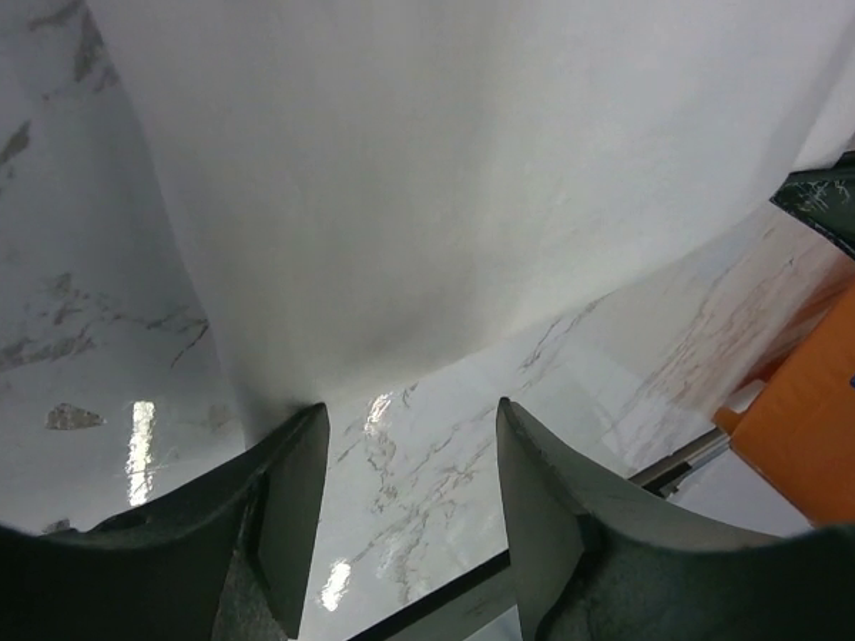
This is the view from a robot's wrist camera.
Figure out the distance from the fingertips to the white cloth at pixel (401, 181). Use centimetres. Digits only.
6.1
